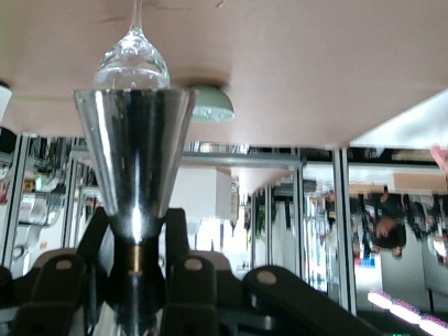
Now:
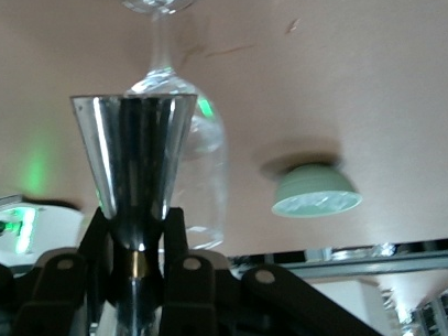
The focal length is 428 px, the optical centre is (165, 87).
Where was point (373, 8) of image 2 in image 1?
[273, 6]
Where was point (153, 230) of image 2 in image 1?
moved
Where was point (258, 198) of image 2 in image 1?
hidden
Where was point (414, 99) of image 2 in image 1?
[285, 59]
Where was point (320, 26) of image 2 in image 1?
[238, 8]
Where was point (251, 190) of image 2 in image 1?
hidden
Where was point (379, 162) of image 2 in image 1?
[253, 91]
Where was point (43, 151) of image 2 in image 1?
[0, 43]
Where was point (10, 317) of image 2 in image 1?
on the gripper
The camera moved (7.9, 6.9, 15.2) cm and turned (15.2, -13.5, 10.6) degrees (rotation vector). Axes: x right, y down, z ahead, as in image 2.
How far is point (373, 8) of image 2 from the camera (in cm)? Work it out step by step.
Same point in image 1: (273, 6)
Lens distortion: small
With the camera's turn undone = (273, 6) rotated by (-15.2, 13.5, -10.6) degrees = (378, 89)
Parallax in y = 89 − 8 = 81 px
Pixels from centre = 89 − 87 = 2 px
Depth = (focal length × move down − pixels from centre × move ahead) / parallax = (428 × 6.9 − 2 × 15.2) / 81 = (2953.2 − 30.4) / 81 = 2922.8 / 81 = 36.1 cm
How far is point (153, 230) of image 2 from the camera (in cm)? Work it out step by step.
Same point in image 1: it moved, so can't triangulate
Depth ≈ 13.4 cm
